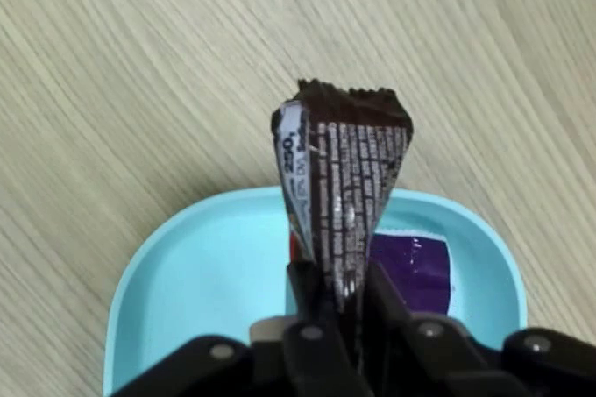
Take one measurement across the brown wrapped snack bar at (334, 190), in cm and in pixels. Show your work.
Actual size ~ 2.7 cm
Edges: (279, 173), (385, 207)
Size in pixels = sqrt((385 - 279)**2 + (207 - 173)**2) = 111 px
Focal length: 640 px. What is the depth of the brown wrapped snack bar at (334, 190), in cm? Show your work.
Distance from the camera = focal length * actual size / size in pixels = 640 * 2.7 / 111 = 15.6 cm
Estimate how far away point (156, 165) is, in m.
0.280
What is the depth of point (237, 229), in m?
0.289
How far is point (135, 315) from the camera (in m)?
0.285
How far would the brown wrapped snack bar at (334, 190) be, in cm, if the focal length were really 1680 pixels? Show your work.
Distance from the camera = focal length * actual size / size in pixels = 1680 * 2.7 / 111 = 40.9 cm
